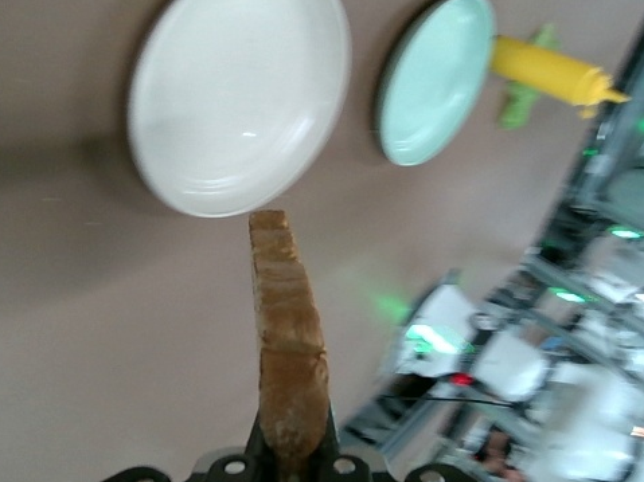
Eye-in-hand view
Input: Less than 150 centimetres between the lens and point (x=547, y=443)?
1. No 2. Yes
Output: 2
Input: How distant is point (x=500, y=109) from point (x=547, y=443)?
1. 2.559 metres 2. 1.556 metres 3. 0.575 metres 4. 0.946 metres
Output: 3
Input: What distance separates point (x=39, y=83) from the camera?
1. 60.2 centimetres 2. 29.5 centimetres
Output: 2
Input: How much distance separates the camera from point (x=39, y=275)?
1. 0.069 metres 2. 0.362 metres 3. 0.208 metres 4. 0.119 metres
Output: 2
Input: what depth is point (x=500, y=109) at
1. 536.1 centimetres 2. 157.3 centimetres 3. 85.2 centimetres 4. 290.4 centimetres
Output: 3
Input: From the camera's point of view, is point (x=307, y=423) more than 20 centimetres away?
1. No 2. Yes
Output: 1
